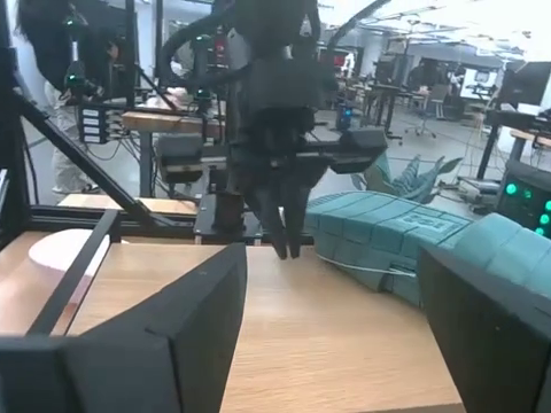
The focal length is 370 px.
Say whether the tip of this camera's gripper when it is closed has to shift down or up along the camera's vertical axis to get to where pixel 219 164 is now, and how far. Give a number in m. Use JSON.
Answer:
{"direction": "up", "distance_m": 0.054}

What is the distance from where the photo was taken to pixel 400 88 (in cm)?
467.8

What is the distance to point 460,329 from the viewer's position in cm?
7.9

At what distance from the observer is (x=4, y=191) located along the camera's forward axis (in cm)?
60.3

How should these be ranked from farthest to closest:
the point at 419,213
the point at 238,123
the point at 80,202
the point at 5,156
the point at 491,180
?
1. the point at 491,180
2. the point at 80,202
3. the point at 5,156
4. the point at 419,213
5. the point at 238,123

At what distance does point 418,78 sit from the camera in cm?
461.6

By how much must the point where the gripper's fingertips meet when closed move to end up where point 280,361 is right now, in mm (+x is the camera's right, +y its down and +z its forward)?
(-11, 80, 125)

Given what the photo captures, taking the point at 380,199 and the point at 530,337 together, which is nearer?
the point at 530,337

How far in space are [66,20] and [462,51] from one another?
4242mm

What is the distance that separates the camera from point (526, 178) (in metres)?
3.395

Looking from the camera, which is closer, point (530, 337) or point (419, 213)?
point (530, 337)

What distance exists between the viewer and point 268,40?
285mm

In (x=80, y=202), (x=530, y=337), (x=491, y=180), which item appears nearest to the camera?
(x=530, y=337)

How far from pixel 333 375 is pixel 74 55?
2.195 metres

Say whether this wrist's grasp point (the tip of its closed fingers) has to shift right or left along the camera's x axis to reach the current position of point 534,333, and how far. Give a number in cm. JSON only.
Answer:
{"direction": "right", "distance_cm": 2.7}

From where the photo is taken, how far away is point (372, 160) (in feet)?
1.107

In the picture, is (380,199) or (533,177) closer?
(380,199)

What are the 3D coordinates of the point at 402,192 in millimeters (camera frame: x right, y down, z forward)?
(196, -22, 564)

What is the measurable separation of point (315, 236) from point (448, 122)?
16.131 feet

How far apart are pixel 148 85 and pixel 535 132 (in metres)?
3.523

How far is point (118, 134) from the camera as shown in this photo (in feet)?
6.419

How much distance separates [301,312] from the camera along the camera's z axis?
283 mm

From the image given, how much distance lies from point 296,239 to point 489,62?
5024mm

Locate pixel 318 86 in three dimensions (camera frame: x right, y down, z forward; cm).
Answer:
(3.2, -8.9, 27.5)

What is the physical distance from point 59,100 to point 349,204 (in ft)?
6.966

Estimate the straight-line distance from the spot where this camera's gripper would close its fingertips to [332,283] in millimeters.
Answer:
224

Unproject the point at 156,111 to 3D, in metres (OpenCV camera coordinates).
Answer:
(-0.605, -0.485, 1.918)
